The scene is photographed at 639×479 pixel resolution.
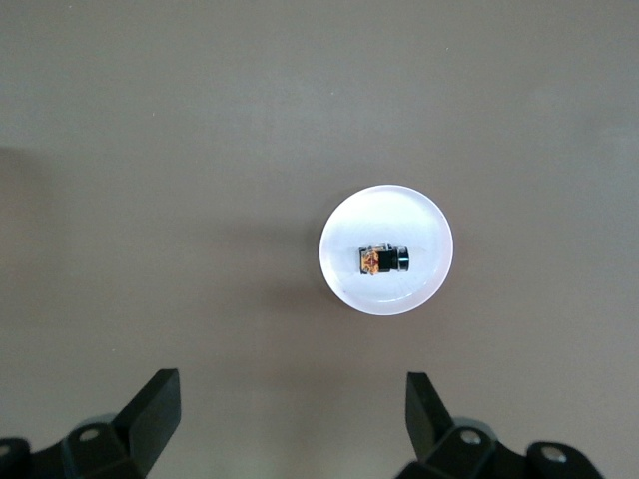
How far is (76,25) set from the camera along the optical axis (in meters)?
0.497

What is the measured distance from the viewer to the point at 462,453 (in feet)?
0.324

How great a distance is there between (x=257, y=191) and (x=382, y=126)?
0.194 metres

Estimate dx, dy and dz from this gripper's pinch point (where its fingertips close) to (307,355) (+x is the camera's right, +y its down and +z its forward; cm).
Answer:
(-1.2, 11.3, 42.0)

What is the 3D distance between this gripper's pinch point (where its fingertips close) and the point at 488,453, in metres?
0.084

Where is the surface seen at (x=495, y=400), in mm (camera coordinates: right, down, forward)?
(272, 250, 602)

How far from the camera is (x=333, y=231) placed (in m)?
0.541

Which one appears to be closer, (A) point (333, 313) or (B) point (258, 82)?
(B) point (258, 82)

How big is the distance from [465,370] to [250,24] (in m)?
0.583

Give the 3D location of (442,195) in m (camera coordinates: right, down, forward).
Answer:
(0.169, -0.065, 0.542)

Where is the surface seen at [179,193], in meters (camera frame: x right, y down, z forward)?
(-0.199, -0.067, 0.537)

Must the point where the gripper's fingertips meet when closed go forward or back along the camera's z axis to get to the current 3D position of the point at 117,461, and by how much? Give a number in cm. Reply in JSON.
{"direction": "back", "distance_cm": 6.8}

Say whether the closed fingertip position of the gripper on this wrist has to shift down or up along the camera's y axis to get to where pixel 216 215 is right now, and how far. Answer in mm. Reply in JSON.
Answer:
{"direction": "up", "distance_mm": 97}

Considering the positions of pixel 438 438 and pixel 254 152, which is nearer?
pixel 438 438

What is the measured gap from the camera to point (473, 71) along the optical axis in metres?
0.512

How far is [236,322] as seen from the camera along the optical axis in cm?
57.3

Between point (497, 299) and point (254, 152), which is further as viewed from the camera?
point (497, 299)

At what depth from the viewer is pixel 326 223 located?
1.733 ft

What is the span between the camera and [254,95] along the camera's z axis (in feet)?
1.689

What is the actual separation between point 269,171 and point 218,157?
72mm

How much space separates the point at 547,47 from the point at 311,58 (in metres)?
0.314

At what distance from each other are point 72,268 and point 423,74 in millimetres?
564

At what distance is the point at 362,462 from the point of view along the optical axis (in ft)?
2.035

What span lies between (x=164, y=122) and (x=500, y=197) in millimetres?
476

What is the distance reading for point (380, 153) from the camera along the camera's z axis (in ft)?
1.741
